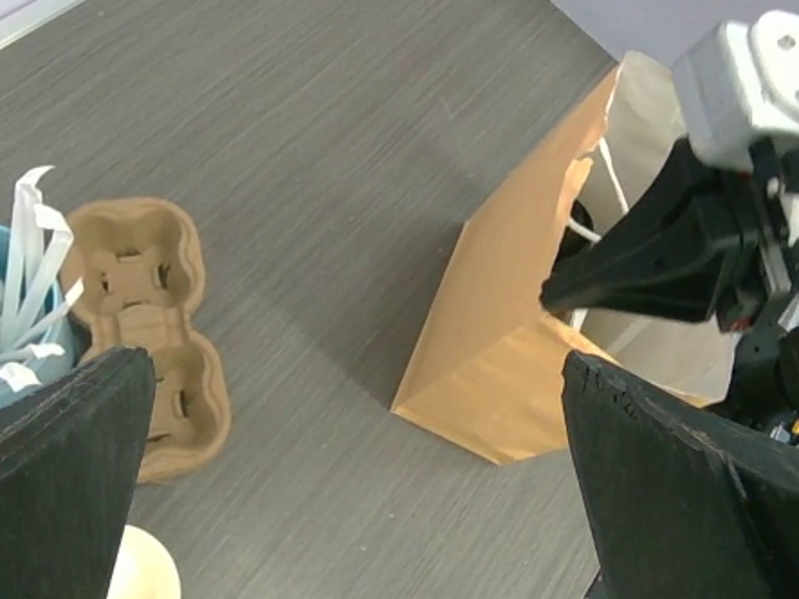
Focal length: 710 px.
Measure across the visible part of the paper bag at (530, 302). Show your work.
Actual span ≈ 32.9 cm
Opposite edges: (472, 449), (631, 54)
Span in the image = sqrt((631 - 472)^2 + (449 - 54)^2) = 426 px
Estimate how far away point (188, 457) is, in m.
0.498
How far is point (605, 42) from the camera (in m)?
0.865
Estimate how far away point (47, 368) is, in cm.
44.2
